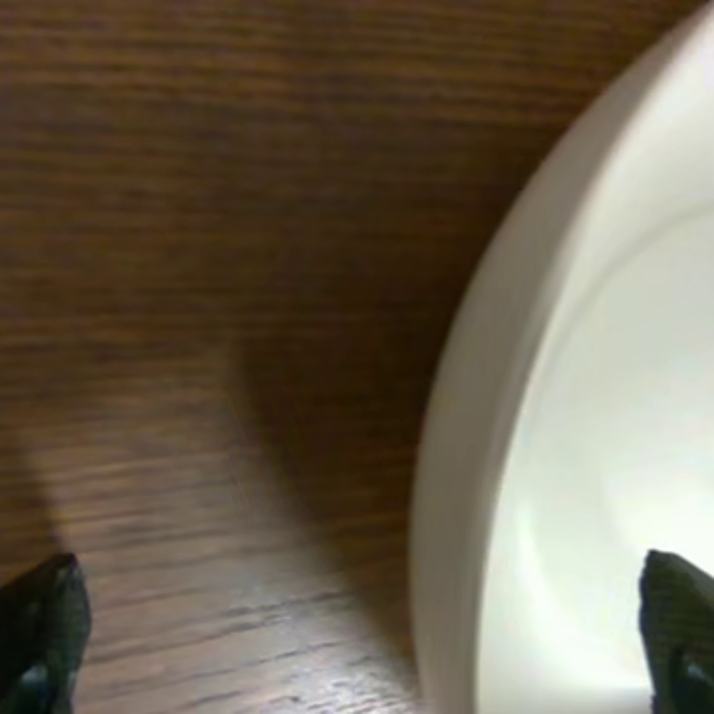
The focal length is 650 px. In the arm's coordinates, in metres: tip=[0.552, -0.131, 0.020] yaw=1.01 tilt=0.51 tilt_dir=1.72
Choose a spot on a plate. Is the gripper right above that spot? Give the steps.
Plate: pixel (709, 399)
Going straight down, the gripper lands at: (299, 535)
Offset right in the picture ≈ 0.100 m
Offset up in the picture ≈ 0.019 m
Picture right, in the arm's axes = (cos(yaw), sin(yaw)) = (cos(1.01), sin(1.01)) = (0.532, 0.847)
Picture up, in the arm's axes = (-sin(yaw), cos(yaw)) = (-0.847, 0.532)
Move = offset right × picture right + offset up × picture up = 0.100 × (0.532, 0.847) + 0.019 × (-0.847, 0.532) = (0.037, 0.095) m
Target = tip + move = (0.552, -0.131) + (0.037, 0.095) = (0.589, -0.036) m
Distance to move = √(0.037² + 0.095²) = 0.102 m
Lined up (within 0.02 m)? 0.102 ≥ 0.02, so no
